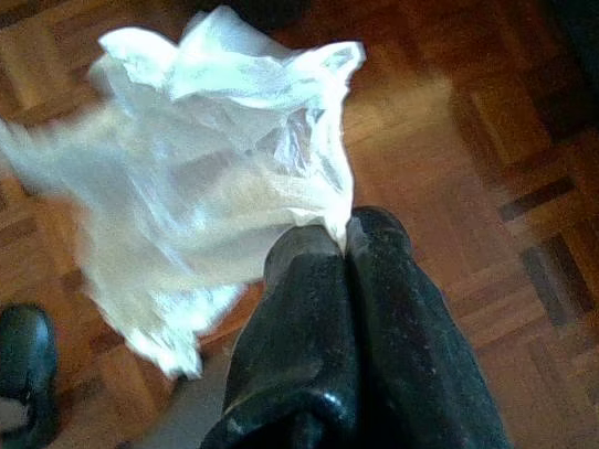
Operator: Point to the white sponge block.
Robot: white sponge block not found
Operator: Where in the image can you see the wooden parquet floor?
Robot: (496, 158)
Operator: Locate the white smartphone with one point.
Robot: not in the image
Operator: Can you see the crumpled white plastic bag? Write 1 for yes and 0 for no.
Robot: 1
